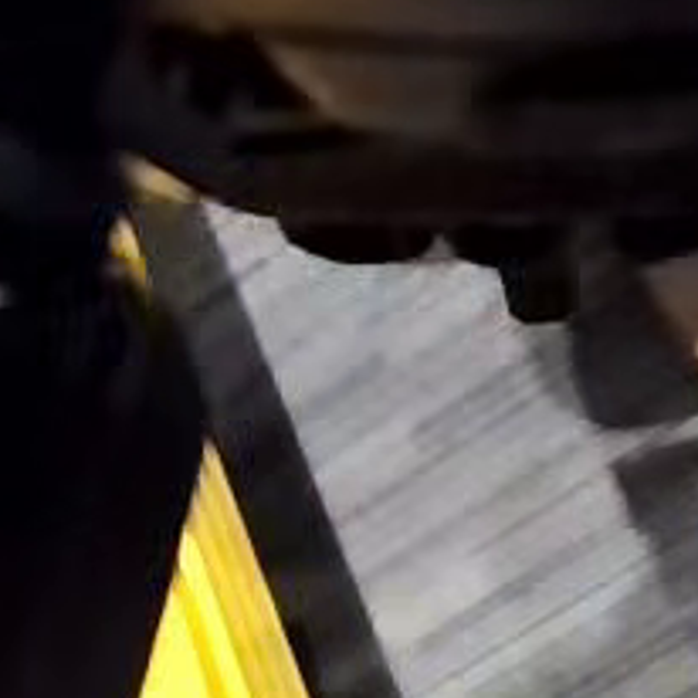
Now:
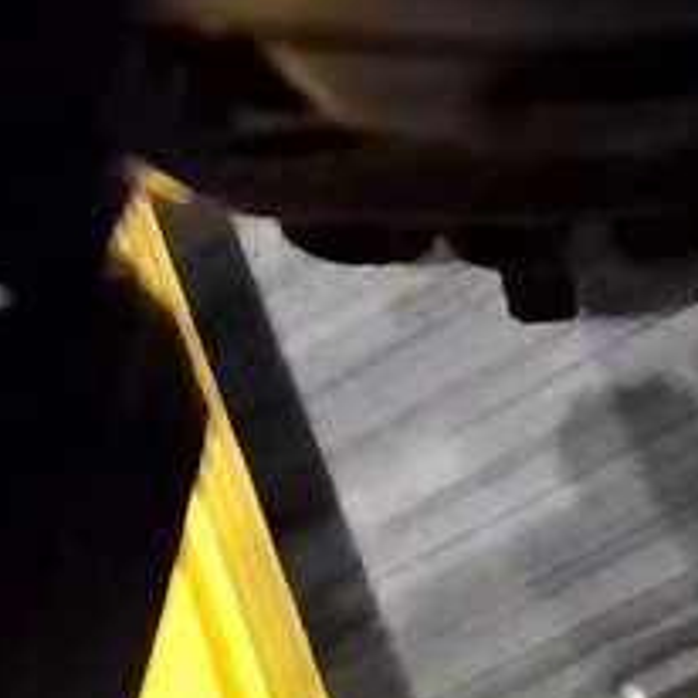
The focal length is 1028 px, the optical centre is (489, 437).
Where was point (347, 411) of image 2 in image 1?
[375, 536]
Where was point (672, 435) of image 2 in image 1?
[688, 541]
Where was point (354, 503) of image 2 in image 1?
[384, 624]
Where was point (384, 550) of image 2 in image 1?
[416, 670]
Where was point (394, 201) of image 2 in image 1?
on the gripper
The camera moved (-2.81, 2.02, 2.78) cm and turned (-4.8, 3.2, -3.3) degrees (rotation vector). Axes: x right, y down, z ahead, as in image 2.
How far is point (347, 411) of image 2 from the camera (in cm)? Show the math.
In image 1: (375, 536)
Lens distortion: small
Without the rotation = (375, 536) rotated by (4.8, -3.2, 3.3) degrees = (314, 442)
Shift in x = 314 - 347 = -33 px
Pixels from centre = 314 - 489 = -175 px
Depth = (focal length * move right - pixels from centre * move ahead) / shift = (1028 * (-2.81) - (-175) * 2.78) / (-33) = (-2888.68 - (-486.5)) / (-33) = -2402.18 / (-33) = 72.8 cm
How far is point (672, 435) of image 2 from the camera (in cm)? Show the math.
In image 1: (688, 541)
Lens distortion: small
Without the rotation = (688, 541) rotated by (4.8, -3.2, 3.3) degrees = (624, 463)
Shift in x = 624 - 672 = -48 px
Pixels from centre = 624 - 489 = 135 px
Depth = (focal length * move right - pixels from centre * move ahead) / shift = (1028 * (-2.81) - 135 * 2.78) / (-48) = (-2888.68 - 375.3) / (-48) = -3263.98 / (-48) = 68.0 cm
